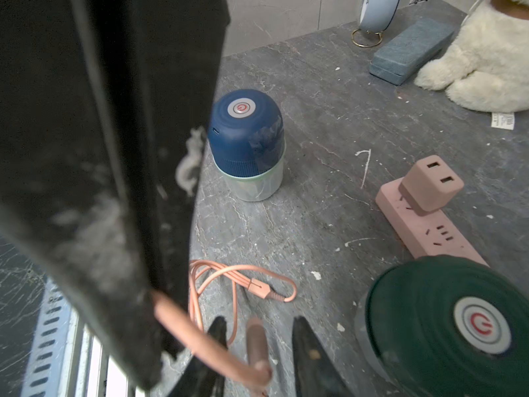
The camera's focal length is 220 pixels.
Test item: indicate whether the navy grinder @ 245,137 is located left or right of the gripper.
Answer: Pretty sure it's left.
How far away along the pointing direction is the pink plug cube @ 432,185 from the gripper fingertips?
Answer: 0.131 metres from the fingertips.
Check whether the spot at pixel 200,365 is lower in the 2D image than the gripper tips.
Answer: Yes.
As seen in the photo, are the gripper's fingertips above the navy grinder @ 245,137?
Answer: No.
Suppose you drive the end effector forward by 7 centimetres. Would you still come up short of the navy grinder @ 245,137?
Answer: yes
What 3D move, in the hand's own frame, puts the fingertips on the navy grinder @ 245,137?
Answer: The gripper should go 0.018 metres left, 0.041 metres up and 0.154 metres forward.
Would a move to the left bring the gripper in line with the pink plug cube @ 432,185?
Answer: no
